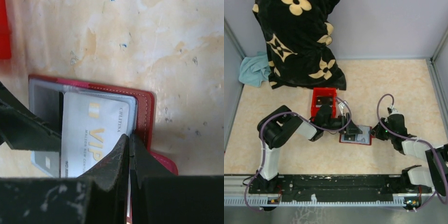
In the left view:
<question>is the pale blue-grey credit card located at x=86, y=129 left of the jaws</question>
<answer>Yes</answer>
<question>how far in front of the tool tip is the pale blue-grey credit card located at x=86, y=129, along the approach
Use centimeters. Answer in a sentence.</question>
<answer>Measured along the approach axis, the fingertips are short of the pale blue-grey credit card located at x=86, y=129 by 1.2 cm.</answer>
